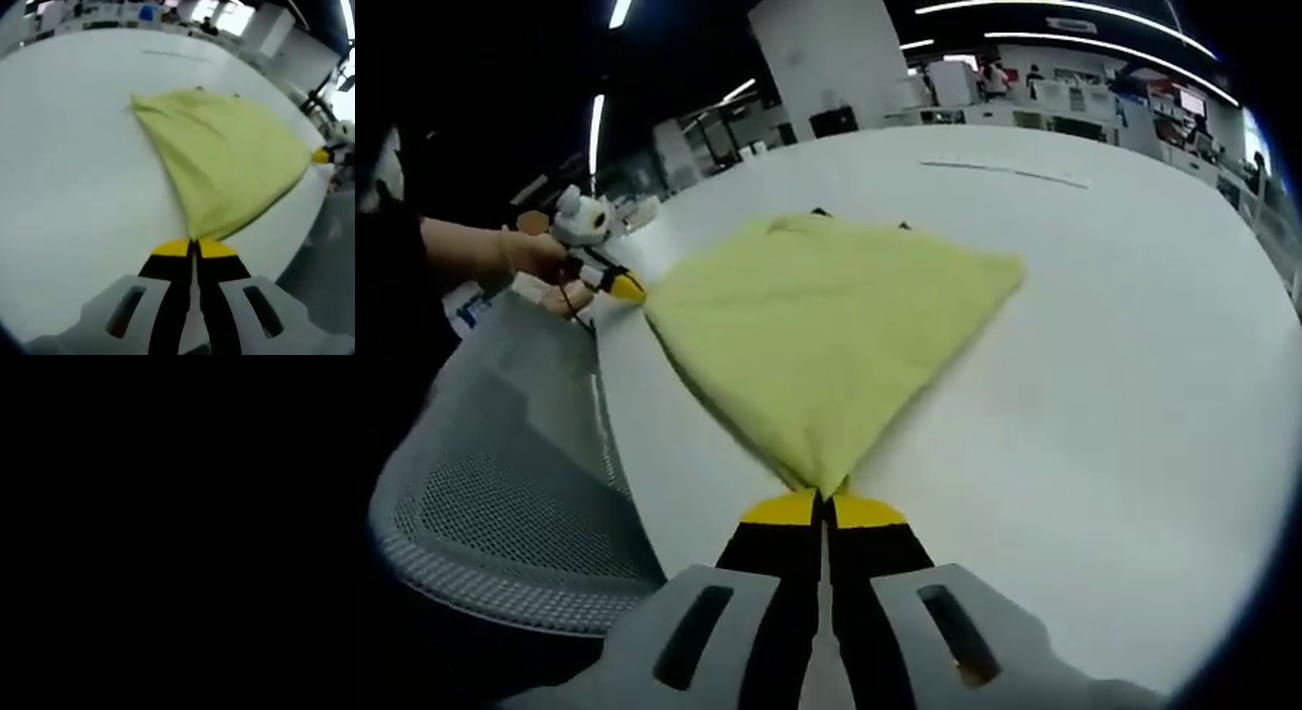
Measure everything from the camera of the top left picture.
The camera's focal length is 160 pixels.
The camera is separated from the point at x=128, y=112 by 18.7 centimetres.
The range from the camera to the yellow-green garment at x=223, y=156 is 18.0 centimetres.
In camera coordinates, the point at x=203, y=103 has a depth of 23.1 centimetres.
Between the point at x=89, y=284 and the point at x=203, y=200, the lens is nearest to the point at x=89, y=284.
